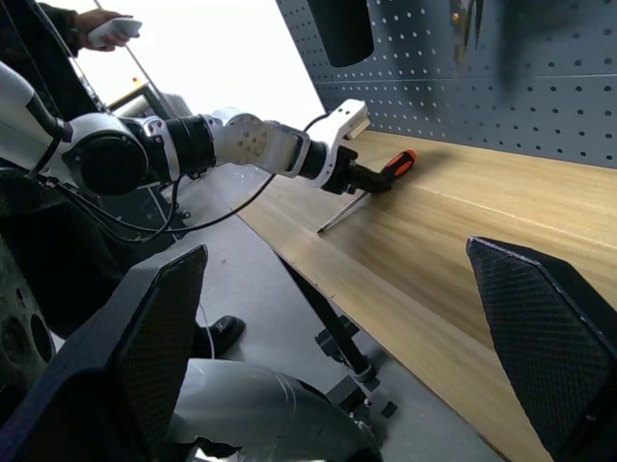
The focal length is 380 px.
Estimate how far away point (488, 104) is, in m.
0.455
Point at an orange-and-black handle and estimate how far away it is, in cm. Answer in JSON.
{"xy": [401, 164], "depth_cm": 54.6}
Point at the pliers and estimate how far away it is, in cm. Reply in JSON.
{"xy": [461, 28], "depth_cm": 39.4}
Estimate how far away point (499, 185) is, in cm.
43.4
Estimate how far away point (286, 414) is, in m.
0.424
